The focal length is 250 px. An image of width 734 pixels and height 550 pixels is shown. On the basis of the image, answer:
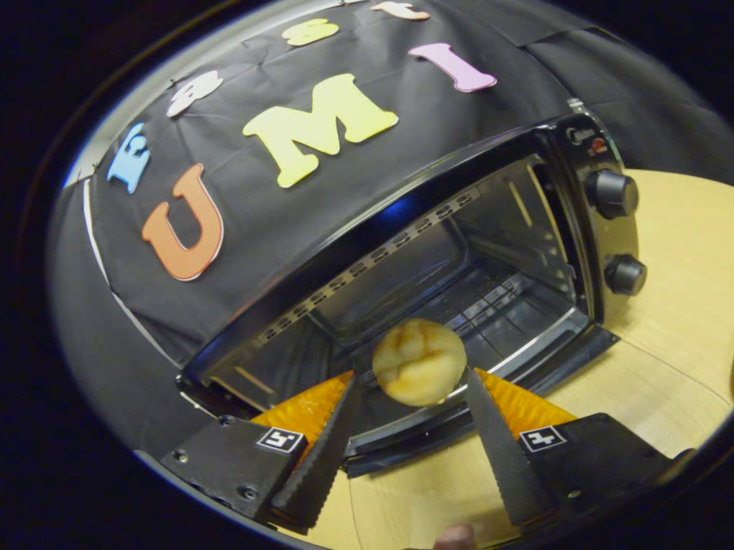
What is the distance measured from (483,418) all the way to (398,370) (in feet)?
0.31

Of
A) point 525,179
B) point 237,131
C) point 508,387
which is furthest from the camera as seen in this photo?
point 237,131

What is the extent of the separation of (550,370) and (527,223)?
139 millimetres

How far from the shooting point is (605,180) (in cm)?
8.3

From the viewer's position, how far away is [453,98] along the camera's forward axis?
495mm

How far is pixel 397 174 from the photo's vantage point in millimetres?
569

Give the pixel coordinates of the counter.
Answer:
(685, 321)

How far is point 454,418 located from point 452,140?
68.3 cm

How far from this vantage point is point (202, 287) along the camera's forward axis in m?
0.59

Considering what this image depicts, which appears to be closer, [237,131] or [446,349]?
[446,349]

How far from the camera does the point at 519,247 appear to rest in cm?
19.6

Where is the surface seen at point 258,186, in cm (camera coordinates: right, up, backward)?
(-30.1, 26.5, -57.4)

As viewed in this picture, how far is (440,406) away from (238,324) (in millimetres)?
174

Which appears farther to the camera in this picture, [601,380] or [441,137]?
[441,137]

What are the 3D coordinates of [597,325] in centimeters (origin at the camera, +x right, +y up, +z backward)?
(19.1, -4.9, -13.3)

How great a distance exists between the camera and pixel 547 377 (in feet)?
0.46

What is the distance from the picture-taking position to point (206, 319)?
0.60 meters

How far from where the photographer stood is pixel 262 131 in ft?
1.77
